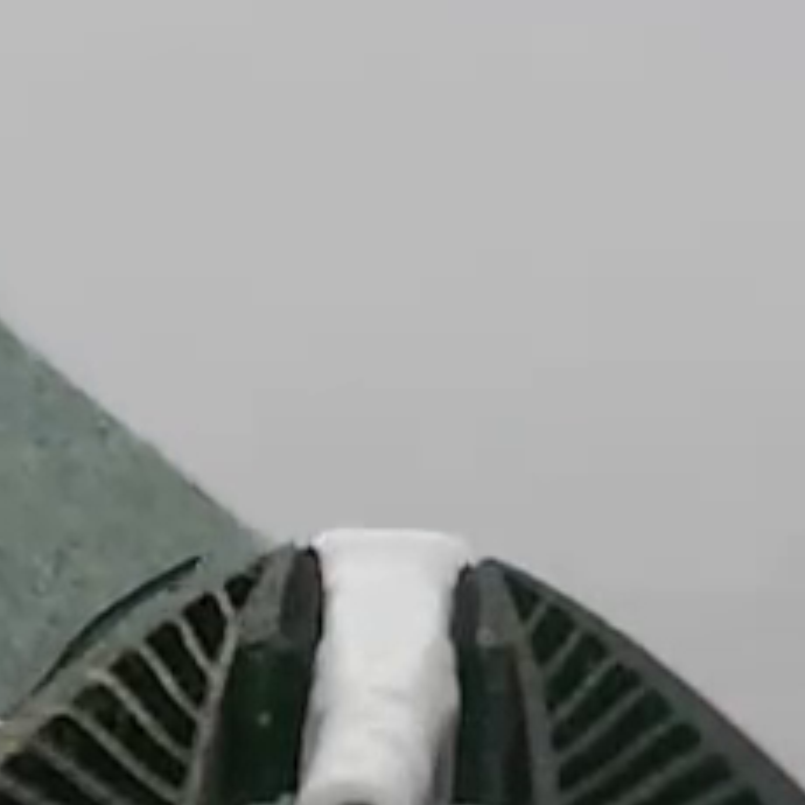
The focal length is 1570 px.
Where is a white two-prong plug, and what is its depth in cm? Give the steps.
Pixel: (383, 691)
Opposite edges: (308, 717), (454, 730)
Size in the image = √((454 - 308)² + (730 - 717)²) = 147 px
True size ≈ 1.1 cm
Distance from the camera = focal length × true size / size in the image = 1570 × 1.1 / 147 = 11.7 cm
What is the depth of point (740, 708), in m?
0.560
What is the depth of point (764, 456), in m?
0.535
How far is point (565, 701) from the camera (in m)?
0.110
